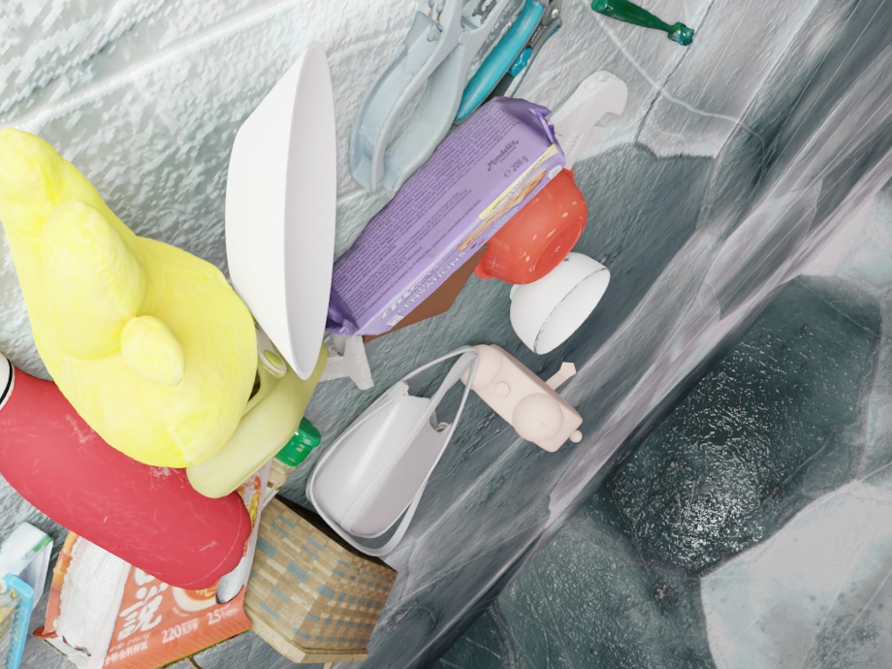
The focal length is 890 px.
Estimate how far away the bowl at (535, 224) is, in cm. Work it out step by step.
Opposite edges: (477, 276), (574, 182)
Real size ≈ 12.5 cm
Size in the image = √((574 - 477)² + (276 - 182)²) = 135 px
Distance = focal length · real size / size in the image = 890 · 12.5 / 135 = 82.4 cm
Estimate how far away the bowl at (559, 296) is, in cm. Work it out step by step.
Opposite edges: (512, 329), (610, 273)
Real size ≈ 11.7 cm
Size in the image = √((610 - 512)² + (329 - 273)²) = 113 px
Distance = focal length · real size / size in the image = 890 · 11.7 / 113 = 92.2 cm
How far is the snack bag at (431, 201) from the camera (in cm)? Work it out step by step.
Opposite edges: (326, 328), (549, 110)
Real size ≈ 21.0 cm
Size in the image = √((549 - 326)² + (328 - 110)²) = 312 px
Distance = focal length · real size / size in the image = 890 · 21.0 / 312 = 59.9 cm
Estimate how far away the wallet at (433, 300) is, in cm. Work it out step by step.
Opposite edges: (382, 335), (486, 246)
Real size ≈ 11.7 cm
Size in the image = √((486 - 382)² + (335 - 246)²) = 137 px
Distance = focal length · real size / size in the image = 890 · 11.7 / 137 = 76.0 cm
